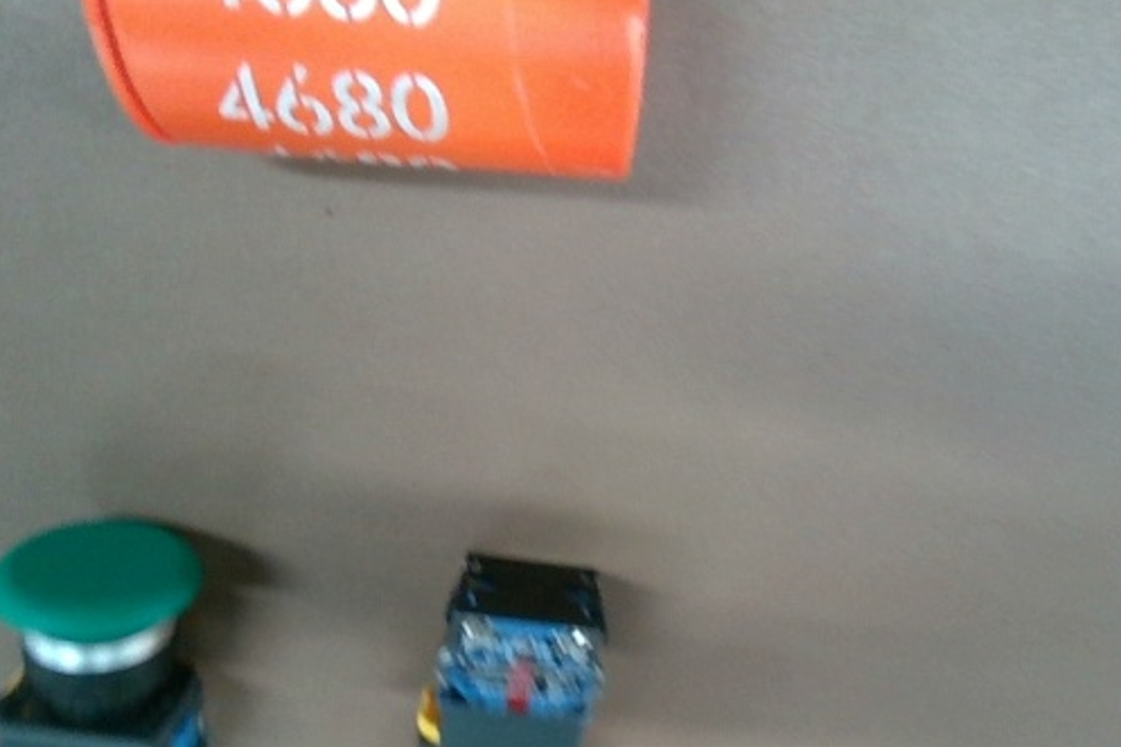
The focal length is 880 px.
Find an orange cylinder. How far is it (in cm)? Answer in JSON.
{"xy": [409, 46], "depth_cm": 13.1}
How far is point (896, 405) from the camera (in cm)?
20.4
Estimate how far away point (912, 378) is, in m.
0.202
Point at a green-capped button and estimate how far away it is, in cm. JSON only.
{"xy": [89, 578], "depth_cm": 18.3}
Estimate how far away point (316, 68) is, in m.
0.132
